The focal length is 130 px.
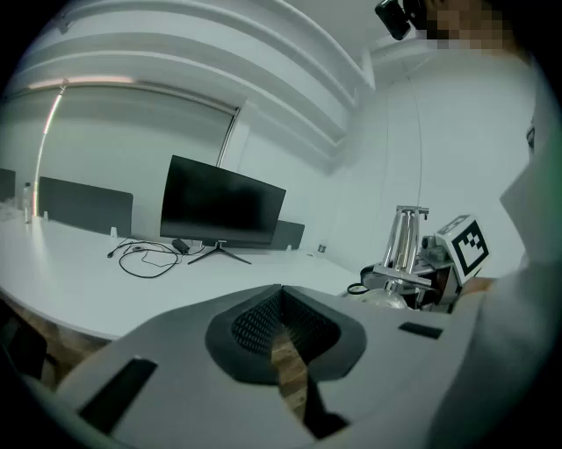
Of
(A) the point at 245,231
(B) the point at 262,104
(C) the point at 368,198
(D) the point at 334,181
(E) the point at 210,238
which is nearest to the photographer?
(E) the point at 210,238

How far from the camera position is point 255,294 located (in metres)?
0.086

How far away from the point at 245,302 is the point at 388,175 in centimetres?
126.7

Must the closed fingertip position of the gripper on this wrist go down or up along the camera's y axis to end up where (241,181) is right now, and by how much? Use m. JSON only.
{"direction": "up", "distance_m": 0.256}

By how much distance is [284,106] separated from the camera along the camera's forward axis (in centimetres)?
84.3

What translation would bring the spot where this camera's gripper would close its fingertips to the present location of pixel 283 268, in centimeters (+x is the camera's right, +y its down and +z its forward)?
(0.3, 21.6, 64.6)

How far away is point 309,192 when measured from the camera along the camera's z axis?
114.3cm

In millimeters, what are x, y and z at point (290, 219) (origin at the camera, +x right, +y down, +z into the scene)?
(73, -29, 1092)

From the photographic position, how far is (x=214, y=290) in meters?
0.426

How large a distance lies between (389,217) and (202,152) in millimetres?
1451

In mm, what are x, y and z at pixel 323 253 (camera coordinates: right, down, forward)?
(358, 263, 1082)

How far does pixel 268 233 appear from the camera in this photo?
0.789m

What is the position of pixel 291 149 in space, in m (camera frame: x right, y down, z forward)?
(0.084, -0.584, 0.968)

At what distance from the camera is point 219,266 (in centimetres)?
58.7

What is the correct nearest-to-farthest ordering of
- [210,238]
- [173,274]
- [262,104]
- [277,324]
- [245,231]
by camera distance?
[277,324]
[173,274]
[210,238]
[245,231]
[262,104]

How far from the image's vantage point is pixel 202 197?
1.741 ft

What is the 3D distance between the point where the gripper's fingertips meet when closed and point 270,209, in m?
0.651

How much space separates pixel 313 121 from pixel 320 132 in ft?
0.413

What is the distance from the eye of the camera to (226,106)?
0.760 metres

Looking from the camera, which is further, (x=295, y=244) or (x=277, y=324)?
(x=295, y=244)

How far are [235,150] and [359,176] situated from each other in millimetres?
1027

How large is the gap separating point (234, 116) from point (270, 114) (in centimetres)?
26.8

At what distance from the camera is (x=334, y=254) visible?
115.3cm

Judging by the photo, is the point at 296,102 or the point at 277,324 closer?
the point at 277,324

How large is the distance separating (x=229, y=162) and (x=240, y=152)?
98 mm

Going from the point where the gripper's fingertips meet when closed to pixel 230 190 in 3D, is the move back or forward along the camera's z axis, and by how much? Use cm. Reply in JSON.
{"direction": "forward", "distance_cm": 48.1}

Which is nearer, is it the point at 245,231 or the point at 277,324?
the point at 277,324
